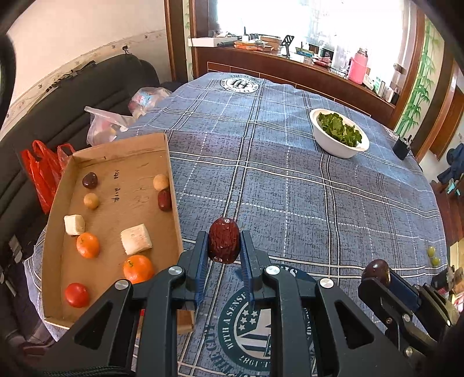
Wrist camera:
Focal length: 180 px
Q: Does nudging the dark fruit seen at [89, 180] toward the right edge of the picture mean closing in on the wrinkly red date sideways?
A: Yes
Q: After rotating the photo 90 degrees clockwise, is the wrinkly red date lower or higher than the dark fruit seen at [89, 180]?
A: Lower
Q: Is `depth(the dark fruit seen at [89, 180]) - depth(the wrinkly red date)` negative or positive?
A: Positive
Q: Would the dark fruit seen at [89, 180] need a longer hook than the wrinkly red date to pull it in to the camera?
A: Yes
